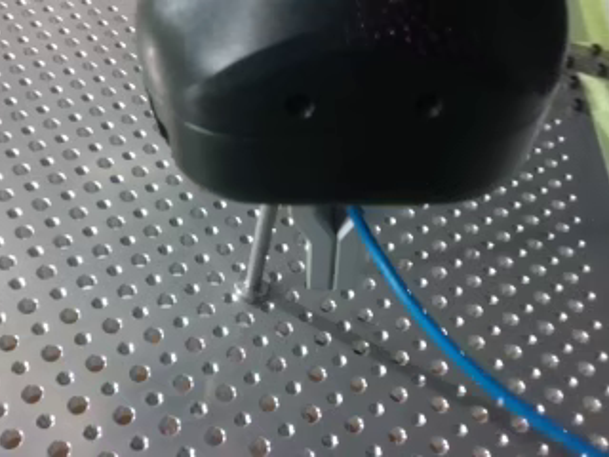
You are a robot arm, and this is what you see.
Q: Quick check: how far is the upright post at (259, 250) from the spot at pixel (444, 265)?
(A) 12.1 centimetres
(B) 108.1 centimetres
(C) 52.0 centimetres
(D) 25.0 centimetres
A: (A) 12.1 centimetres
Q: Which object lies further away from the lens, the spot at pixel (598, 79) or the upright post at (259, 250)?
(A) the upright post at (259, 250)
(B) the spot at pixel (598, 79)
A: (B) the spot at pixel (598, 79)
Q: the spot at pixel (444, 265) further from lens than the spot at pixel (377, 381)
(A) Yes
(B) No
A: (A) Yes
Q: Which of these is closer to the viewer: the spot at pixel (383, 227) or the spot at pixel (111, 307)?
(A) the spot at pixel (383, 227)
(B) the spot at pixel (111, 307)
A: (B) the spot at pixel (111, 307)
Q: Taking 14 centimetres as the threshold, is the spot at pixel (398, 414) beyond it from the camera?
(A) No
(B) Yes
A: (B) Yes
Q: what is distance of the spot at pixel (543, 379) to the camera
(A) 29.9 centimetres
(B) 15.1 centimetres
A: (A) 29.9 centimetres
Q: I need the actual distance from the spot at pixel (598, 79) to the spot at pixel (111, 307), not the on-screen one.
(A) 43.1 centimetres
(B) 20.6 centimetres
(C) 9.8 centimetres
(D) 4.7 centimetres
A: (A) 43.1 centimetres
